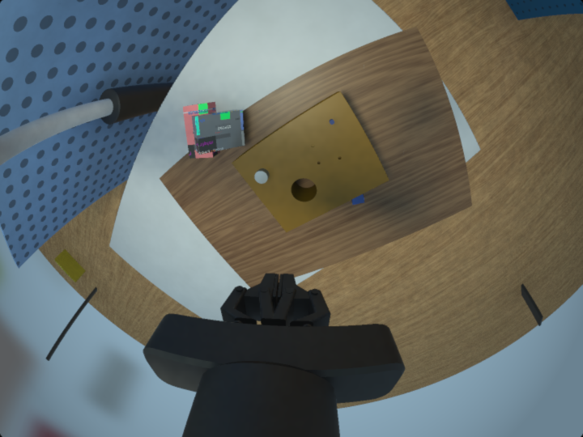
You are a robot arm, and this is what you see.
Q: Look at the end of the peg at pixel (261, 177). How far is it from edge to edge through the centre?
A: Approx. 2.2 cm.
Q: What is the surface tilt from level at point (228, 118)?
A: Approx. 40°.
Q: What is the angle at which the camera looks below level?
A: Approx. 58°.
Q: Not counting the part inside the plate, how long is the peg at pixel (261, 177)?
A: Approx. 1.3 cm.
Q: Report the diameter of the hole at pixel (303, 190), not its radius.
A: Approx. 4.4 cm.
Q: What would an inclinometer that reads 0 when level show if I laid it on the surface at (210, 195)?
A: Approx. 0°.
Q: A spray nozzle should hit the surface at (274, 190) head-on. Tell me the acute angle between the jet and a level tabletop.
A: Approx. 90°.
